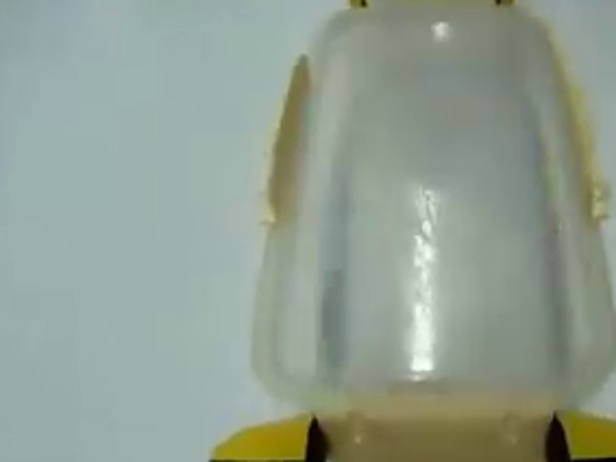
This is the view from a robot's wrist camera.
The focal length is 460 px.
depth from camera for the white desk at pixel (x=53, y=266)
Use inches. -> 11.3 inches
depth from camera for pixel (x=199, y=73)
Use inches. -> 13.0 inches
depth from camera for pixel (x=233, y=212)
Use inches. -> 10.3 inches
depth from camera for pixel (x=338, y=227)
Use inches. -> 8.3 inches
depth from camera for pixel (x=551, y=245)
Use inches. -> 7.0 inches
depth from camera for pixel (x=593, y=426)
Use inches. -> 3.4 inches
